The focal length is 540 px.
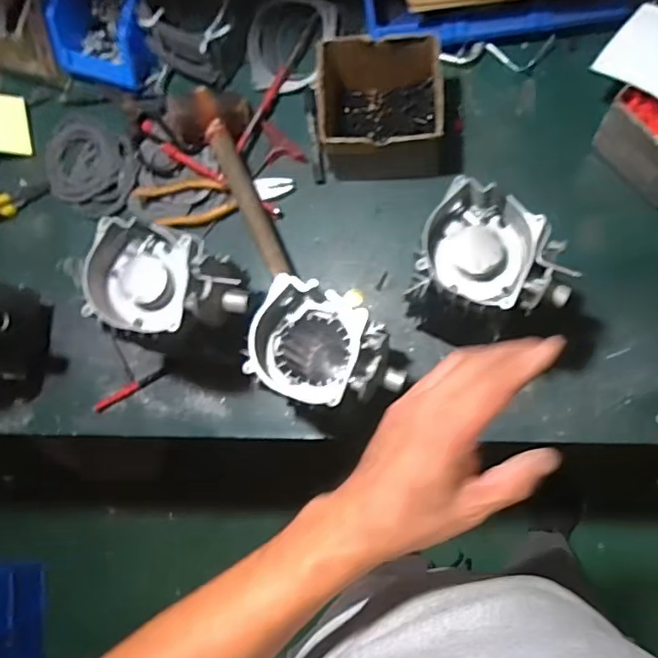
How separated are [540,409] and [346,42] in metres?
0.527

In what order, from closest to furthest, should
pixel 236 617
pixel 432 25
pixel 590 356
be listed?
pixel 236 617, pixel 590 356, pixel 432 25

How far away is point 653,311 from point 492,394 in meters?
0.541

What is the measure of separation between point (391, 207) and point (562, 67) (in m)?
0.314

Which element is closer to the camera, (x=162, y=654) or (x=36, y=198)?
(x=162, y=654)

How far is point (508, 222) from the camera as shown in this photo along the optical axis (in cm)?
57.2

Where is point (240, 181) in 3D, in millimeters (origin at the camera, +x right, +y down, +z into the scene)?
(-109, -184, 772)

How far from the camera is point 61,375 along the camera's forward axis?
0.828 metres

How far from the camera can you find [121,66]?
0.868 metres

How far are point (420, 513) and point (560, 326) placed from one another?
482mm

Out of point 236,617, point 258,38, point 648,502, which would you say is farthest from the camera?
point 648,502

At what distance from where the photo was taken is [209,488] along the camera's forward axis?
1.532 m

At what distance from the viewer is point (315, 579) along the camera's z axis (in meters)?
0.300

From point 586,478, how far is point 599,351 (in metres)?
0.760

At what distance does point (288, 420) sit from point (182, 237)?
0.278m

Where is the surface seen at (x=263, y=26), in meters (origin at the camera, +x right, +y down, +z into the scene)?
(-0.083, -0.417, 0.867)

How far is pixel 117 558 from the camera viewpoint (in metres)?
1.421

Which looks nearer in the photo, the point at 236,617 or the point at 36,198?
the point at 236,617

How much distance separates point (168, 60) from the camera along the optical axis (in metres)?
0.847

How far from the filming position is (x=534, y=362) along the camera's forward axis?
30.6 centimetres

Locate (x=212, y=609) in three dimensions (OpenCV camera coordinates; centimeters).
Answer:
(-6.9, 17.0, 31.1)

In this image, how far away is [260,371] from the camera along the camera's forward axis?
562 mm

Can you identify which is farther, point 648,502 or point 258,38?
point 648,502
